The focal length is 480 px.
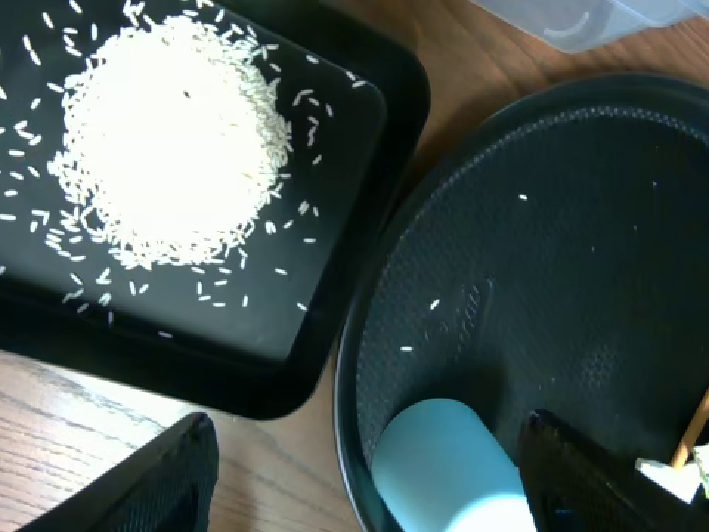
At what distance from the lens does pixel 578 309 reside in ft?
0.981

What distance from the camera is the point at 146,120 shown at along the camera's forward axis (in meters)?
0.231

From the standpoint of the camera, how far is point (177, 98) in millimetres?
232

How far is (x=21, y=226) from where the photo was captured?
227 mm

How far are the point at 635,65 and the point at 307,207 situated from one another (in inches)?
8.69

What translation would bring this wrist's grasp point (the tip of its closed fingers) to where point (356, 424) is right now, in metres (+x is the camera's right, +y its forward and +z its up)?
(-0.001, 0.180, -0.057)

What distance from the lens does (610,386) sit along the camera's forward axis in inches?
12.35

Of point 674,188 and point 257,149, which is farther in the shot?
point 674,188

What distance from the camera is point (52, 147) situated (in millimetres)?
225

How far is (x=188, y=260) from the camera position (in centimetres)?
24.5

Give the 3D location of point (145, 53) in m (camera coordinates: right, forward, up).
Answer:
(-0.098, 0.227, 0.099)

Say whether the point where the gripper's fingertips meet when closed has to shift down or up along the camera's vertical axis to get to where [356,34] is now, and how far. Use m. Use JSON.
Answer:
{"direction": "up", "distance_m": 0.140}

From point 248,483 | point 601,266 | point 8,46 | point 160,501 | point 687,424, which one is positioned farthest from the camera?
point 687,424

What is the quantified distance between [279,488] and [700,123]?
34.4cm

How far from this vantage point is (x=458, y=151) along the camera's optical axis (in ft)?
0.863

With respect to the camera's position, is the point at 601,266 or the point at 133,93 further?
the point at 601,266

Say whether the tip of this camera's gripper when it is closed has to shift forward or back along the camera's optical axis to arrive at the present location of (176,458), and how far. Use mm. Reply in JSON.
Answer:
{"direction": "back", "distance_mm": 18}

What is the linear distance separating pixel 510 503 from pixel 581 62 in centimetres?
24.6

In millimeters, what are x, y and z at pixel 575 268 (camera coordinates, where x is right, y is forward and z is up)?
(138, 295, -1)

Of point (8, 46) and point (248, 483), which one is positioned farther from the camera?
point (248, 483)

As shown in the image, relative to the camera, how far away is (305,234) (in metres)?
0.256

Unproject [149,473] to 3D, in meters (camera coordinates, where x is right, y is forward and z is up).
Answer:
(-0.029, 0.069, -0.030)

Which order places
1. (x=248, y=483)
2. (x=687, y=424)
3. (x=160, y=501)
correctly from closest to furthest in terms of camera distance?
(x=160, y=501), (x=248, y=483), (x=687, y=424)

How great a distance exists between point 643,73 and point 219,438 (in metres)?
0.325

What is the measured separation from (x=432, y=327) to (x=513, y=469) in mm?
86

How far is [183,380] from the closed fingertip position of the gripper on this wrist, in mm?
164

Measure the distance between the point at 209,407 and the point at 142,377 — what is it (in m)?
0.036
